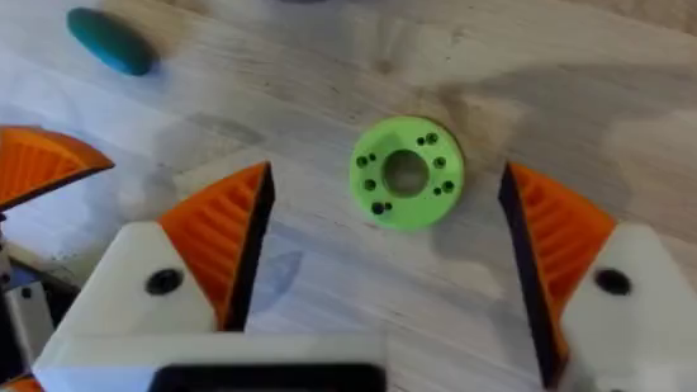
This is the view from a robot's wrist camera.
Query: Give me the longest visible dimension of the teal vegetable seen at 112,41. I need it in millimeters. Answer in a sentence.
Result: The longest side of the teal vegetable seen at 112,41 is approximately 86 millimeters.
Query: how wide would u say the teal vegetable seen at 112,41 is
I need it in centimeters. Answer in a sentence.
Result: A gripper closing on the teal vegetable seen at 112,41 needs an opening of about 3.6 centimeters.
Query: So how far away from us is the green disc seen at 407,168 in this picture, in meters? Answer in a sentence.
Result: The green disc seen at 407,168 has a depth from the camera of 0.369 meters.
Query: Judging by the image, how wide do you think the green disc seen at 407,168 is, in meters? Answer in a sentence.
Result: The estimated width of the green disc seen at 407,168 is 0.087 meters.
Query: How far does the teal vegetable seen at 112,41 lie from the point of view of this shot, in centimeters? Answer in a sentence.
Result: The range from the camera to the teal vegetable seen at 112,41 is 38.6 centimeters.
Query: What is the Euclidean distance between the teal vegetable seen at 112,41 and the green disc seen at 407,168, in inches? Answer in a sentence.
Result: In the real scene, the teal vegetable seen at 112,41 and the green disc seen at 407,168 are separated by 10.5 inches, point to point.
